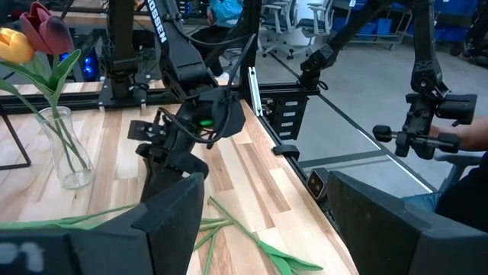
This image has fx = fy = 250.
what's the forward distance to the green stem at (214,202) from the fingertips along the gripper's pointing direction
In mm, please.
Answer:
288 millimeters.
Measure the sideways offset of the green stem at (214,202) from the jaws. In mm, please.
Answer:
Left 68 millimeters.
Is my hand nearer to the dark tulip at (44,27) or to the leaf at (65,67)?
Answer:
The dark tulip.
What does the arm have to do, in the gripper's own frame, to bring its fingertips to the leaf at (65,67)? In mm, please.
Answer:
Left 232 millimeters, up 36 millimeters, forward 214 millimeters.
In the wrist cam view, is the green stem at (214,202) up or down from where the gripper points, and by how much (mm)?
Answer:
Down 205 millimeters.
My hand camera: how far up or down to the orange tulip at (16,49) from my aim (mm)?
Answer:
Up 57 millimeters.
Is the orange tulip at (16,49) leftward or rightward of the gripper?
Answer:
Left.
